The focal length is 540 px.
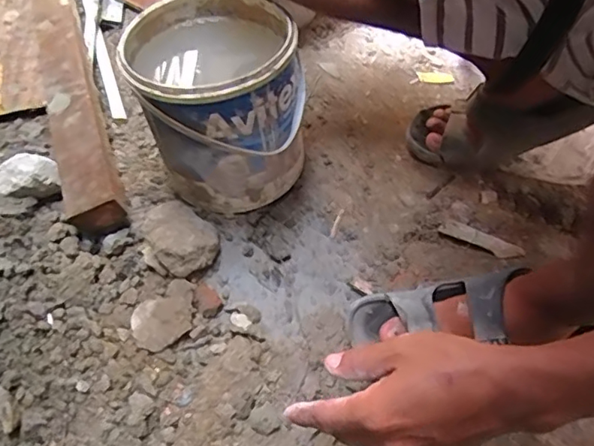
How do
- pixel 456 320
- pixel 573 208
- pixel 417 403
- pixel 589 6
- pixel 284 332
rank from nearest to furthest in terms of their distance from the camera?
pixel 417 403 < pixel 589 6 < pixel 456 320 < pixel 284 332 < pixel 573 208

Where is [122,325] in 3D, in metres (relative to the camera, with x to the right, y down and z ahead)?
(-0.185, 0.108, 0.572)

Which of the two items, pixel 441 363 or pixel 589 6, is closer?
pixel 441 363

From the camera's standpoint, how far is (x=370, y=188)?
2.182 ft

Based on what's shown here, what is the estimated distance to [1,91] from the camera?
30.38 inches

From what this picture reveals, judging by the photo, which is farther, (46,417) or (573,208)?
(573,208)

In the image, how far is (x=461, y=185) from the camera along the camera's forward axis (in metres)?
0.669

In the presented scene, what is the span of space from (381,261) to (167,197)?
0.282 metres

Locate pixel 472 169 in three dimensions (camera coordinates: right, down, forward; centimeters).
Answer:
(21.7, -6.6, 66.6)

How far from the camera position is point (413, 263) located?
0.614 metres

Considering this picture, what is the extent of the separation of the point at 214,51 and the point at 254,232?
0.223 meters

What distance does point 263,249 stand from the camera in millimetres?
632

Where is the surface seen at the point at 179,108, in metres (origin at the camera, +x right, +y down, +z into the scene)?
(-0.115, -0.112, 0.527)

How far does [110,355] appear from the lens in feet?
1.805

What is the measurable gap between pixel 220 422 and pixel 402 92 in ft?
1.627

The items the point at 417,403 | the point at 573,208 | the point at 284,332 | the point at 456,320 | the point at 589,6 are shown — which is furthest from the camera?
the point at 573,208

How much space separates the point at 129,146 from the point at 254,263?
0.857ft

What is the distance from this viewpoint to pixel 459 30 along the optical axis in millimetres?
515

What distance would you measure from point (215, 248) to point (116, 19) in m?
0.479

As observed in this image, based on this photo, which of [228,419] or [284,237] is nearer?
[228,419]

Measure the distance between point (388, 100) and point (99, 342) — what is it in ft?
1.579

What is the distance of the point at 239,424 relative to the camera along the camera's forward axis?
509 millimetres

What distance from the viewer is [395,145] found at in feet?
2.291
